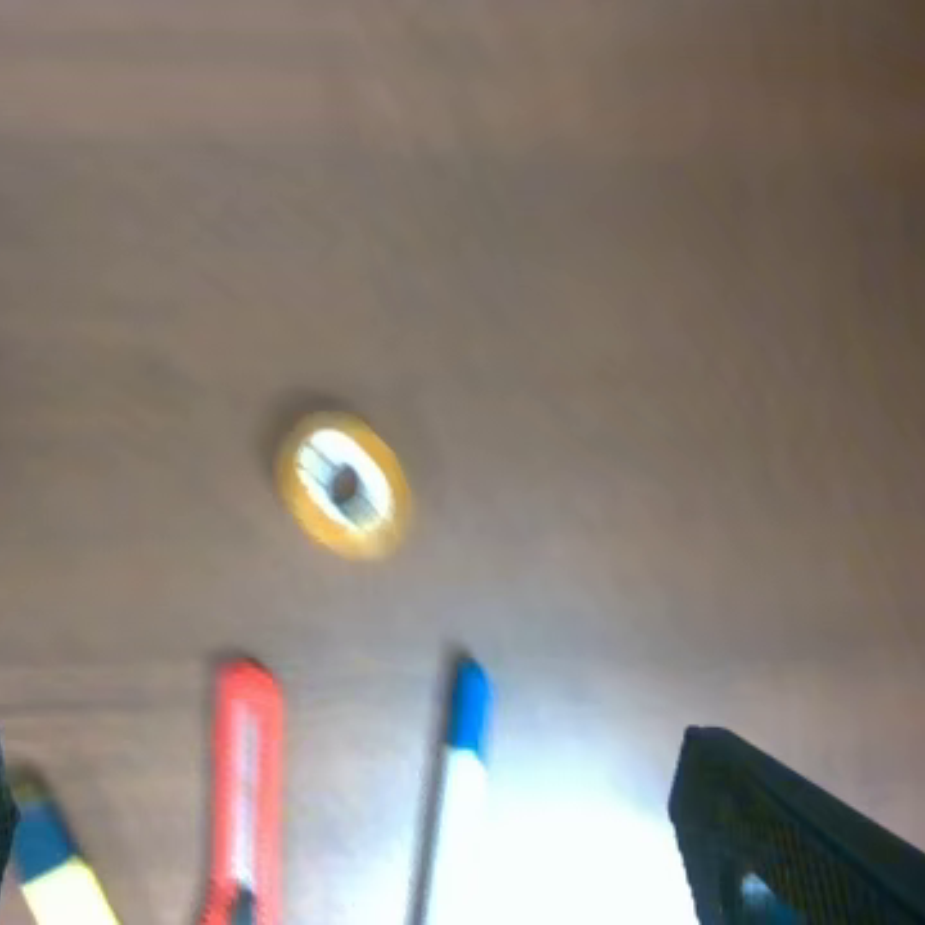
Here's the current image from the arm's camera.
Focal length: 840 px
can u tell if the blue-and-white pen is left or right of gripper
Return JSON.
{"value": "right"}

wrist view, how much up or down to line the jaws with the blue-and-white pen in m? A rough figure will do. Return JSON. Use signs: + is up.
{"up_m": -0.26}

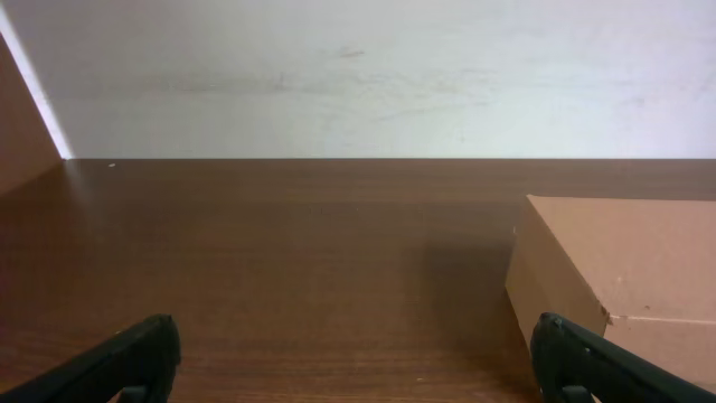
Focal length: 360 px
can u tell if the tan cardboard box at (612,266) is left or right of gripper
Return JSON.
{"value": "right"}

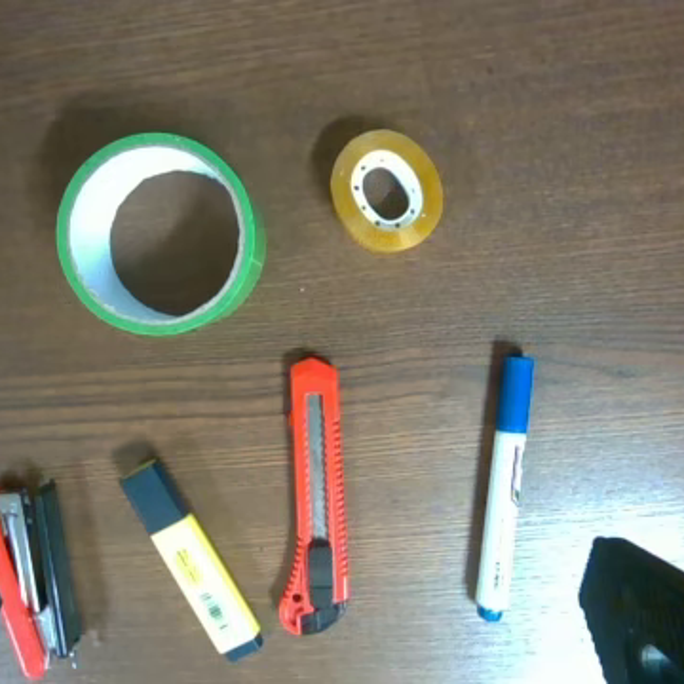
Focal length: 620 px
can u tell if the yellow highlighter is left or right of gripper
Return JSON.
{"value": "left"}

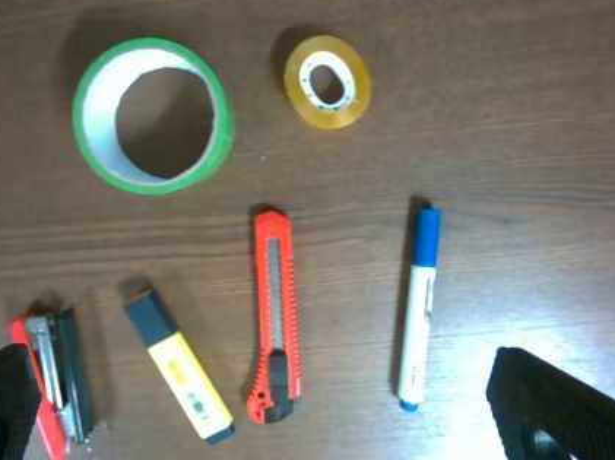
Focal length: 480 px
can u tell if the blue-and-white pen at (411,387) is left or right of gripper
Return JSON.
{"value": "right"}

